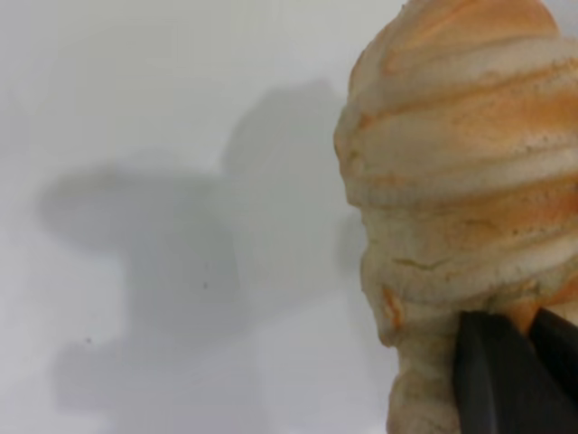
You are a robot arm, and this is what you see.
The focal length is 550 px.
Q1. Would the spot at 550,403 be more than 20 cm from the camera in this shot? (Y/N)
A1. N

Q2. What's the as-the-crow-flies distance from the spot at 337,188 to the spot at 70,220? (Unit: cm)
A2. 11.8

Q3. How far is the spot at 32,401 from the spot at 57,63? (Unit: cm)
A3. 14.2

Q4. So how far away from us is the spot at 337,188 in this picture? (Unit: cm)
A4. 25.9

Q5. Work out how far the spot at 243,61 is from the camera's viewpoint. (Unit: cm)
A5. 25.6

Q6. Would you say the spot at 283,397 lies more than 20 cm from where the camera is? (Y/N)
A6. Y

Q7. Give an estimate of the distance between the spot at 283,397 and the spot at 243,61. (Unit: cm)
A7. 15.5

